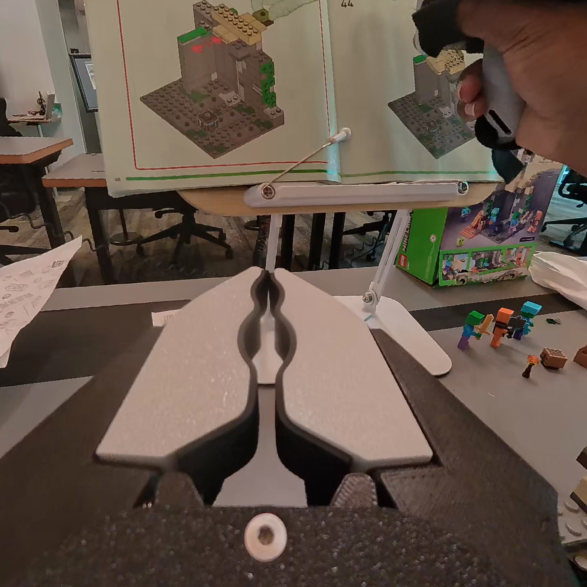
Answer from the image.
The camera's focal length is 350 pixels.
[request] Tell me by how much the green set box at column 472, row 249 is farther from the camera than the white book stand at column 351, row 191. Use cm.
[reply] 24cm
[request] Tell me by how much the surface at column 498, row 161 is farther from the camera than the surface at column 391, row 456. Use cm.
[reply] 23cm
[request] Tell me by how much the surface at column 49, row 87 is farther from the camera than the surface at column 189, row 140. Use cm.
[reply] 315cm
